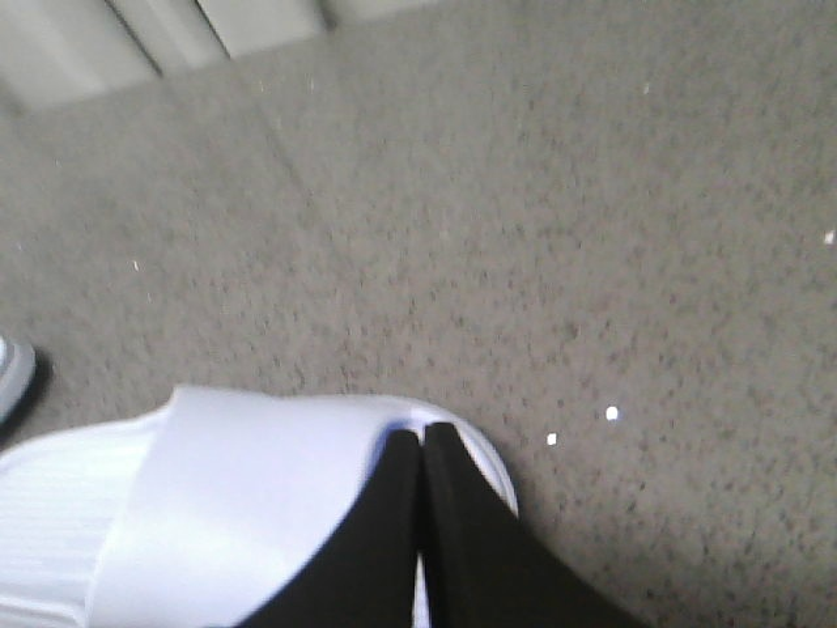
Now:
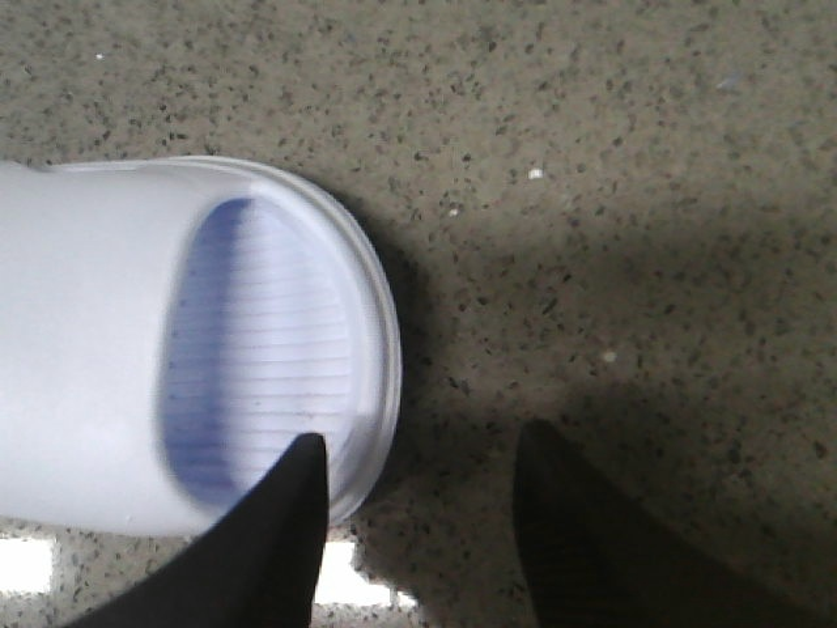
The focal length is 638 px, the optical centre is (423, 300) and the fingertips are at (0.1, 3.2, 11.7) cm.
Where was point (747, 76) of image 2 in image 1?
[759, 354]
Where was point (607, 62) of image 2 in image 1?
[657, 344]
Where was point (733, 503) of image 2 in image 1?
out of view
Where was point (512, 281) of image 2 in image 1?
[600, 488]
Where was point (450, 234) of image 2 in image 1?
[550, 454]
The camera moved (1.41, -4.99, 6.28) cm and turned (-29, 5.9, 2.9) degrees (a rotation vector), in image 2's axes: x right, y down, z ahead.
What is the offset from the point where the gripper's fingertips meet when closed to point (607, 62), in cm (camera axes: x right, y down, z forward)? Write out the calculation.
In image 1: (657, 344)
Lens distortion: small
With the camera's turn undone = (657, 344) rotated by (29, -5.9, -2.9) degrees = (597, -6)
Shift in y = -6 - 62 = -68 px
Pixels from centre = -6 - 300 = -306 px
Depth = (focal length * move down - pixels from centre * move ahead) / shift = (638 * (-4.99) - (-306) * 6.28) / (-68) = (-3183.62 - (-1921.68)) / (-68) = -1261.94 / (-68) = 18.6 cm
Right of the camera = (x - centre x) * depth / focal length = (607 - 423) * 18.6 / 638 = 5.4 cm
Down from the camera = (y - centre y) * depth / focal length = (62 - 300) * 18.6 / 638 = -6.9 cm
From the fingertips = (right, down, depth) - fingertips = (5.4, -6.9, 18.6) - (0.1, 3.2, 11.7) = (5.3, -10.1, 6.9) cm
If I closed now, would that point be between the fingertips? no
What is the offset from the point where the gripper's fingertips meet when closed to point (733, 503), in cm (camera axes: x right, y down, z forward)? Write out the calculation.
In image 1: out of view, so can't triangulate
Estimated depth: about 14.5 cm
Right of the camera: about 6.9 cm
Down from the camera: about 4.5 cm
From the fingertips = (right, down, depth) - fingertips = (6.9, 4.5, 14.5) - (0.1, 3.2, 11.7) = (6.8, 1.3, 2.8) cm
If I closed now, would that point be between the fingertips? no
